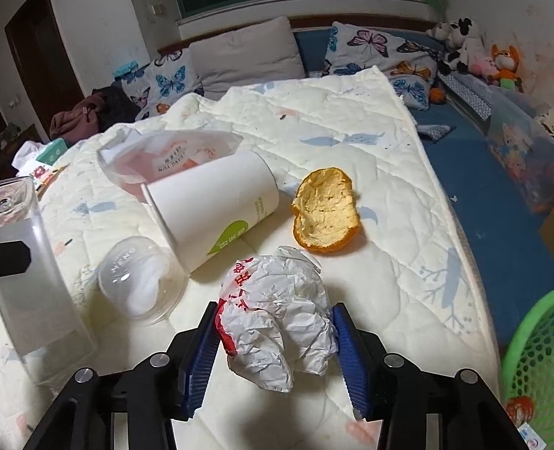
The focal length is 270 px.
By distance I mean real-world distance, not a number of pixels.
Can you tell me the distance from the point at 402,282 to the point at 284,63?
54.43 inches

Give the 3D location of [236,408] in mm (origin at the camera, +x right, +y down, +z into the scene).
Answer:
(-22, 97, 116)

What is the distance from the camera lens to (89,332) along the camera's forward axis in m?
0.158

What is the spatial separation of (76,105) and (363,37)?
6.006 ft

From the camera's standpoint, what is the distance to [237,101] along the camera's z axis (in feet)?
1.347

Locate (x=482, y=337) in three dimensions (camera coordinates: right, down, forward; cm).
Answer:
(12.4, 6.5, 11.3)

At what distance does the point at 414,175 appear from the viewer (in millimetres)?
220

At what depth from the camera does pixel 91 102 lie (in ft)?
4.339

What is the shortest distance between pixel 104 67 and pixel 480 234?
240.4cm

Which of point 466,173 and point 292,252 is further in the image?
point 466,173

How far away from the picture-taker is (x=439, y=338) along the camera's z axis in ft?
0.397

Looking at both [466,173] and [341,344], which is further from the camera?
[466,173]

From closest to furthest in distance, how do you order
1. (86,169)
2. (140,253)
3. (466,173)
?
(140,253), (86,169), (466,173)

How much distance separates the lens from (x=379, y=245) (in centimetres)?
17.5

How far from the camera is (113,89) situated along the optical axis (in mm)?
1410

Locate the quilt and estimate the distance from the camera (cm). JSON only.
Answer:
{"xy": [360, 113], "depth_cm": 31.6}

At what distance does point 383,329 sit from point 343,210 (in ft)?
0.289

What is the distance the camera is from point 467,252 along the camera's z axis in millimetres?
164
